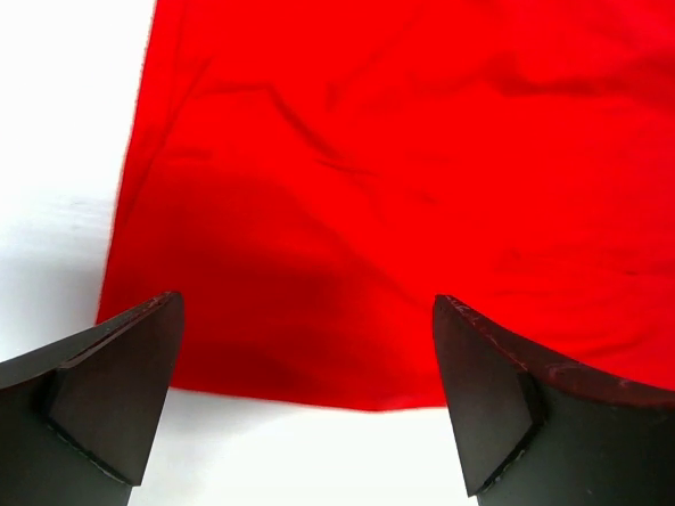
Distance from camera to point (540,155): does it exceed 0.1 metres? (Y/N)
Y
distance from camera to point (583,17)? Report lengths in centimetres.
22.0 centimetres
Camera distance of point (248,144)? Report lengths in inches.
7.5 inches
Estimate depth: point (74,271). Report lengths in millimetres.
182 millimetres
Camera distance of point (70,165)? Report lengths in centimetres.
17.2 centimetres
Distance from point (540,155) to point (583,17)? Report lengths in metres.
0.067 metres
